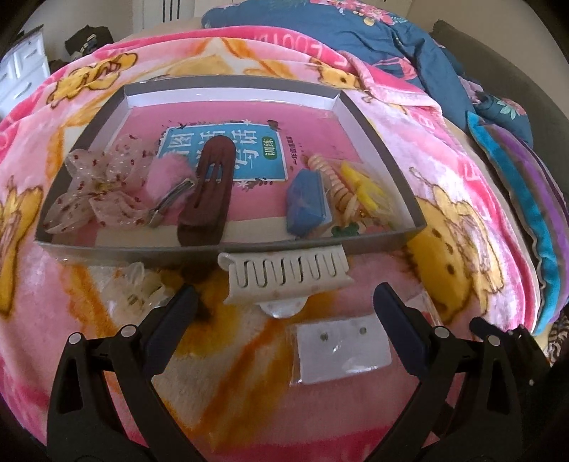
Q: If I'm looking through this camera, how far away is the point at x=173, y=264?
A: 12.1 centimetres
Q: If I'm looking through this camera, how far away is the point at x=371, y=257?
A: 16.9 centimetres
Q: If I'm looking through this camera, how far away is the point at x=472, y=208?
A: 25.3 centimetres
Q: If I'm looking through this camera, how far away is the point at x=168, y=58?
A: 31.0 centimetres
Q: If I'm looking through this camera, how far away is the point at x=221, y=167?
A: 17.5 centimetres
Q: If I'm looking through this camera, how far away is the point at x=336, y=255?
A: 12.4 centimetres
